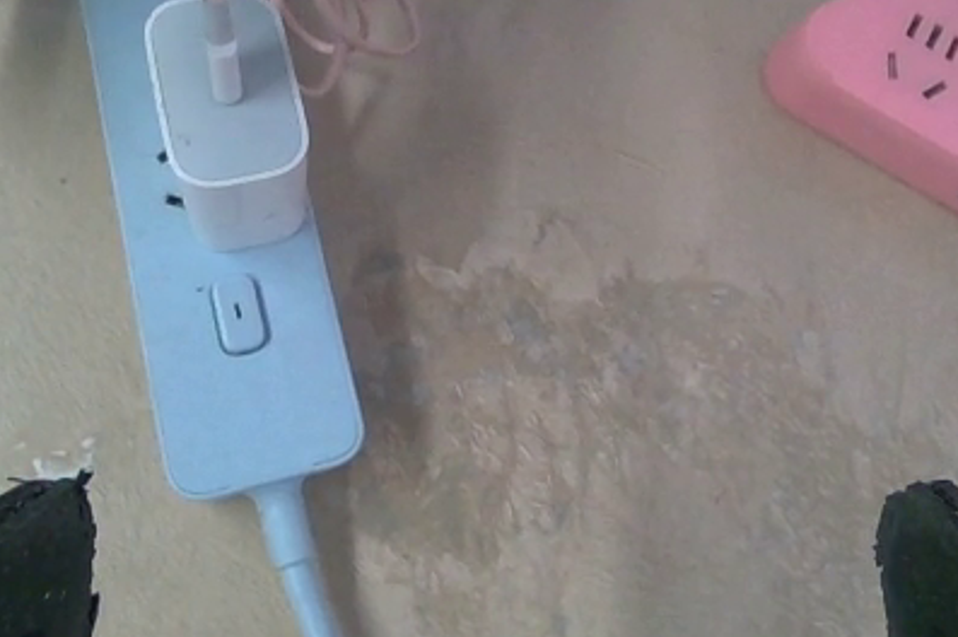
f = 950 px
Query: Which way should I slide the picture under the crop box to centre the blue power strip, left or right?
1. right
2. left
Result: 1
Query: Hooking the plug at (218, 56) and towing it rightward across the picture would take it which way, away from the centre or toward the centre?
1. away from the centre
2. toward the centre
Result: 2
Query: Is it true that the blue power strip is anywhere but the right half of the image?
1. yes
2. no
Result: 1
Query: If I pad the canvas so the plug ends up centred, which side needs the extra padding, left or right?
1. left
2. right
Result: 1
